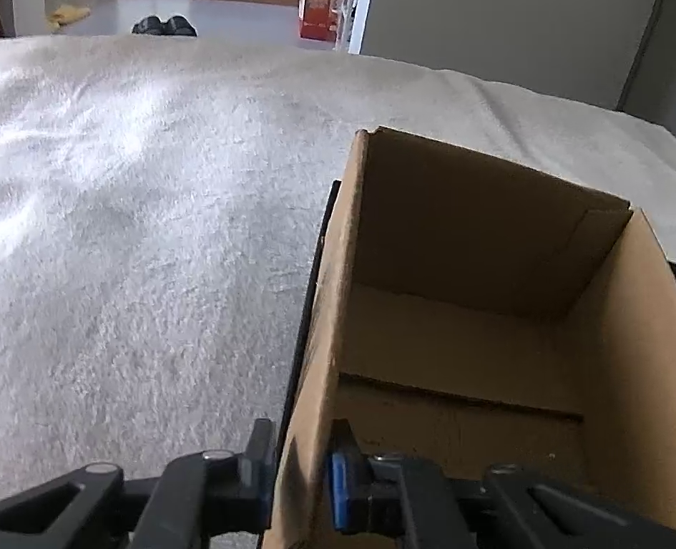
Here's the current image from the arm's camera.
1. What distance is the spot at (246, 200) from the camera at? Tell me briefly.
Estimated at 0.35 meters.
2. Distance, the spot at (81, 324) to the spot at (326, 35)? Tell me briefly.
About 1.98 meters.
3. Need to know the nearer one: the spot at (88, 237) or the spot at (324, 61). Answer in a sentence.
The spot at (88, 237) is the nearer one.
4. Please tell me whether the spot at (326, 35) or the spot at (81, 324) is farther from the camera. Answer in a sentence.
The spot at (326, 35) is farther.
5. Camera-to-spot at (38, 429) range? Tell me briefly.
Maybe 0.20 meters.
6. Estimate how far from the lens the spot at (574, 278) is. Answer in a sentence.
The depth is 0.26 meters.
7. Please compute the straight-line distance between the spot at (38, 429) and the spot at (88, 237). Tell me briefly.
Best guess: 0.14 meters.
